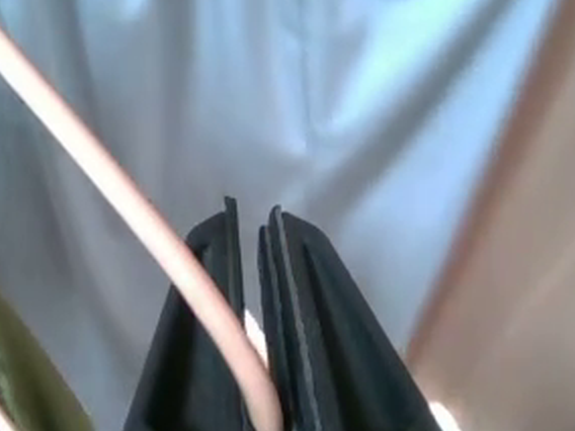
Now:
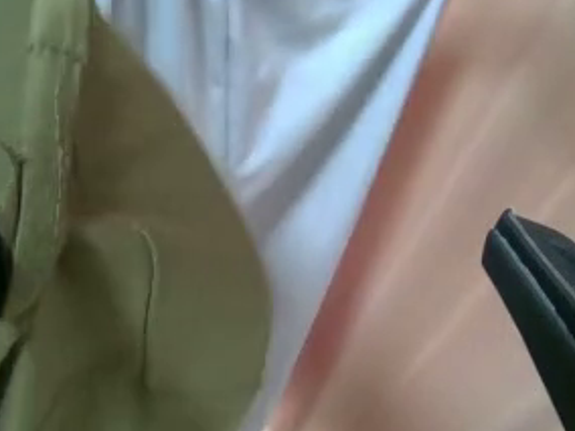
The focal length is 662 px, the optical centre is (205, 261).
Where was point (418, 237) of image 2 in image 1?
[524, 170]
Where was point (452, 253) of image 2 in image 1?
[565, 184]
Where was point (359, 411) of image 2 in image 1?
[469, 357]
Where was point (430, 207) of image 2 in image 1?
[537, 135]
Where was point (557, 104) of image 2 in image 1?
out of view
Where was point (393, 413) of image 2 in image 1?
[507, 357]
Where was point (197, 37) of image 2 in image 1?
out of view
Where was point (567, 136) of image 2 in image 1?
out of view
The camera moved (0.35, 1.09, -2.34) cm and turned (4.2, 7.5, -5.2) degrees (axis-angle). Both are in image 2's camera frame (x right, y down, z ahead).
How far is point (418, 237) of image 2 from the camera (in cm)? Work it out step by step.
In image 1: (524, 170)
Lens distortion: small
Corrected for the turn = (524, 170) rotated by (-4.2, -7.5, 5.2) degrees = (426, 246)
Parallax in y = 246 − 237 = 9 px, too small to triangulate
Estimated depth ≈ 79.1 cm
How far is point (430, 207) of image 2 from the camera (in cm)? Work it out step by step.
In image 1: (537, 135)
Lens distortion: small
Corrected for the turn = (537, 135) rotated by (-4.2, -7.5, 5.2) degrees = (439, 215)
Parallax in x = 439 − 430 = 9 px, too small to triangulate
Estimated depth ≈ 75.6 cm
